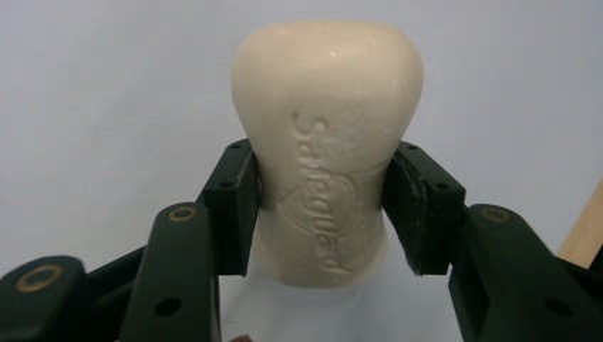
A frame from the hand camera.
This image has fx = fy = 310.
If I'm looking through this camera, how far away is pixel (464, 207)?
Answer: 7.8 centimeters
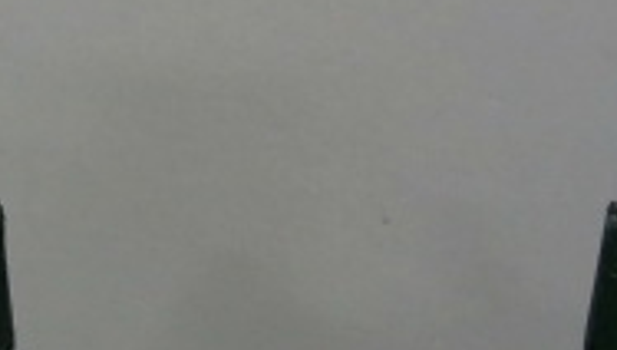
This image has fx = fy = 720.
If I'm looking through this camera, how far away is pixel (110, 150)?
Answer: 16.4 centimeters
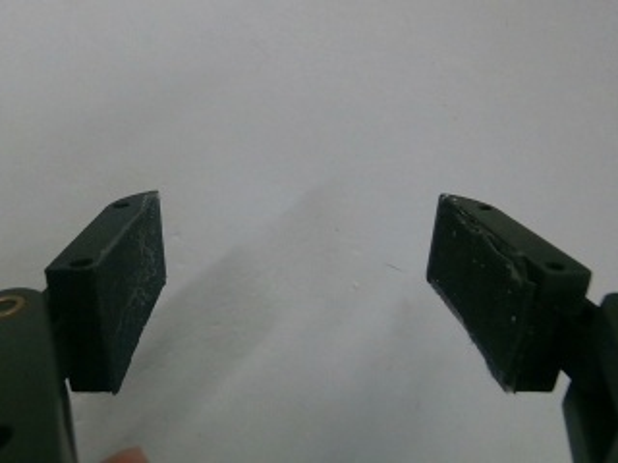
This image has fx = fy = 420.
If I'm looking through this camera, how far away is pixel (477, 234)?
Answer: 9.1 centimeters
